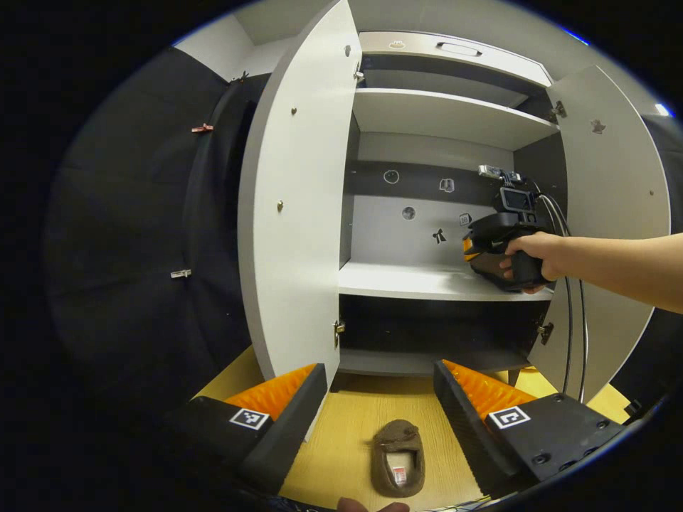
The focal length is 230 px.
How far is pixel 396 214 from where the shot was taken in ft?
2.12

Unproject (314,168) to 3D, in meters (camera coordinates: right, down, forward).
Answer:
(-0.036, -0.117, 0.251)

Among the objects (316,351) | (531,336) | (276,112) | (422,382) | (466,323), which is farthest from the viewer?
(466,323)

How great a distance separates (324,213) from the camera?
31.3cm

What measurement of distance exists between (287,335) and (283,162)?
182 mm

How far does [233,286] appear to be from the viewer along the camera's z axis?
96.8cm

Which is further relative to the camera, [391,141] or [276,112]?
[391,141]

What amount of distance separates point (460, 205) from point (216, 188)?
995mm

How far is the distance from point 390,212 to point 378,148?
9.10 inches

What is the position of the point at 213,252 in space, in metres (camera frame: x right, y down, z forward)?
(-0.590, -0.018, 0.921)

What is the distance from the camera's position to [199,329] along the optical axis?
918 mm

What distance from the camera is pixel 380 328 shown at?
60.8 cm

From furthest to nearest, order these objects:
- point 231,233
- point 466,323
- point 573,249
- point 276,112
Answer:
point 231,233
point 466,323
point 573,249
point 276,112

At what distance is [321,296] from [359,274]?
0.654ft

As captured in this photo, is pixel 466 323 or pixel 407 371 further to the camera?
pixel 466 323

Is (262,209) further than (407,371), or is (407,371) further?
(407,371)

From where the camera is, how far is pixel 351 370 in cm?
43.1

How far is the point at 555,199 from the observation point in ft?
1.11

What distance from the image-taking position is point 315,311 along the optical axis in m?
0.30

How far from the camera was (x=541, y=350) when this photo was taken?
1.035ft

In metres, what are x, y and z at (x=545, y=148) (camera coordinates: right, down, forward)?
(0.513, -0.335, 0.345)

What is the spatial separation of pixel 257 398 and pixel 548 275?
0.35 metres

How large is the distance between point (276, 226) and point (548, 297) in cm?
52.8
